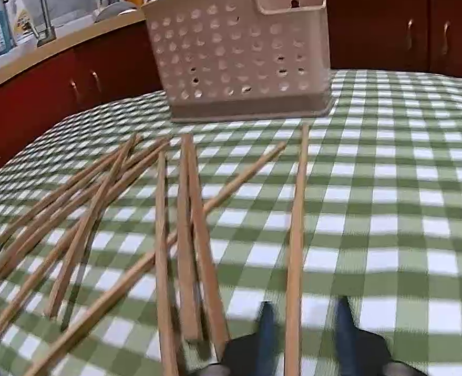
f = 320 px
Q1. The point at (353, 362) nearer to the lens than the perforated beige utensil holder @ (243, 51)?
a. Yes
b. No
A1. a.

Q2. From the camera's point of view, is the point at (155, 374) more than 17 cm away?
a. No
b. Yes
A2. a.

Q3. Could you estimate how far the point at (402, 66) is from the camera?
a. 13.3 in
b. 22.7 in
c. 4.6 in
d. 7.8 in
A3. b.

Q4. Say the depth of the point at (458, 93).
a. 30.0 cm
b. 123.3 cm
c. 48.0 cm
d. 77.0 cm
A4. a.

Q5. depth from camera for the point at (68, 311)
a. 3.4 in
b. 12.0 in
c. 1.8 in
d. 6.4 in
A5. d.

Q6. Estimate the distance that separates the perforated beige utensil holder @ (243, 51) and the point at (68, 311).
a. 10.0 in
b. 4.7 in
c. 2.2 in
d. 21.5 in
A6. a.

